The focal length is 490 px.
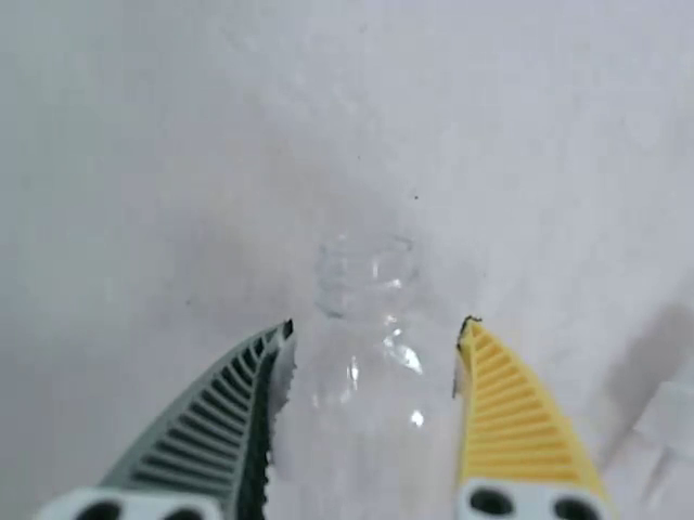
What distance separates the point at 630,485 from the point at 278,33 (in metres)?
0.16

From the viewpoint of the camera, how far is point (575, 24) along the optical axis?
0.14 metres

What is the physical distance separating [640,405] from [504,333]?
0.05 meters

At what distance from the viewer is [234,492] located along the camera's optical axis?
79 mm

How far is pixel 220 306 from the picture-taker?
0.435 ft

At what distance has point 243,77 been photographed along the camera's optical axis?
0.12 metres

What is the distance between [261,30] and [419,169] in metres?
0.05

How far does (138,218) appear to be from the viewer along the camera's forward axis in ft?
0.41

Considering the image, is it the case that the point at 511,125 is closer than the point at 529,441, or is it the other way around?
the point at 529,441

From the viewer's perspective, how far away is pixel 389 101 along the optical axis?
0.439 feet

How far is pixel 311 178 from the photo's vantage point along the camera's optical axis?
133 mm

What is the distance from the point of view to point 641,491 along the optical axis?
0.14 metres

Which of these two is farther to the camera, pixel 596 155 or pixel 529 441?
pixel 596 155

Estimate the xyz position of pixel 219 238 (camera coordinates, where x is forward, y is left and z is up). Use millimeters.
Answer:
(130, 31, 5)

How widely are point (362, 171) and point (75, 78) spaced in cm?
7.5

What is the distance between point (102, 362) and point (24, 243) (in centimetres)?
3.6

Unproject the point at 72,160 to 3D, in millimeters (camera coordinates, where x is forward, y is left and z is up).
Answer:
(124, 66, 24)

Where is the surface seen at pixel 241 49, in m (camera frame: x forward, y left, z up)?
(0.125, 0.024, 0.052)

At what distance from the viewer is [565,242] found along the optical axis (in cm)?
14.2

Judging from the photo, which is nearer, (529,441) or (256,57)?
(529,441)

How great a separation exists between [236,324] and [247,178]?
0.04 meters
